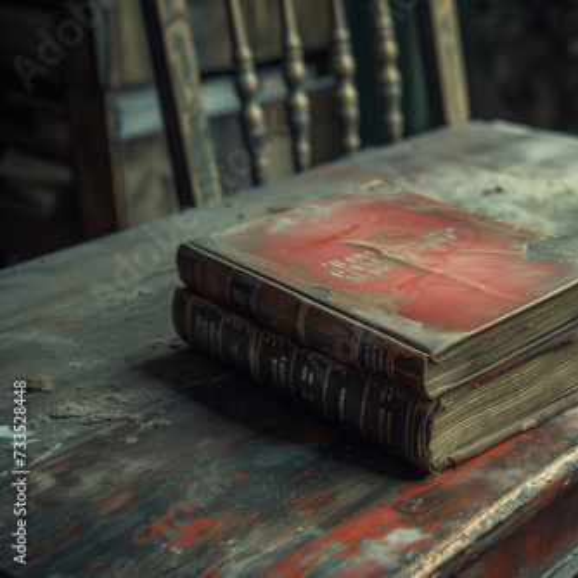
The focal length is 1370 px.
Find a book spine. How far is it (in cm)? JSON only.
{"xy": [310, 376], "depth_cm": 78.3}
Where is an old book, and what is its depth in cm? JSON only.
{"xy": [405, 411], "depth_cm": 73.8}
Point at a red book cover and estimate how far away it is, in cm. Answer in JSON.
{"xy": [393, 272], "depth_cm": 81.1}
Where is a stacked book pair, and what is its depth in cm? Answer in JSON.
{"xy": [405, 317], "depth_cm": 75.3}
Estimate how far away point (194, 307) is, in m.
0.85
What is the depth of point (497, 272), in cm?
80.6
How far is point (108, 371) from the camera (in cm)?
85.9
